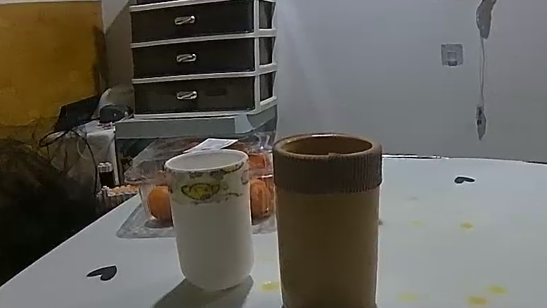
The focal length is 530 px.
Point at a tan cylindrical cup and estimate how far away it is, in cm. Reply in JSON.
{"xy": [325, 178], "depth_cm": 32.2}
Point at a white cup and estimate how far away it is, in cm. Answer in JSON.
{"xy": [209, 184], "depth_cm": 36.6}
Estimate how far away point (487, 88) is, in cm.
131.2
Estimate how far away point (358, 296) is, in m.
0.363
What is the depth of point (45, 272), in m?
0.437
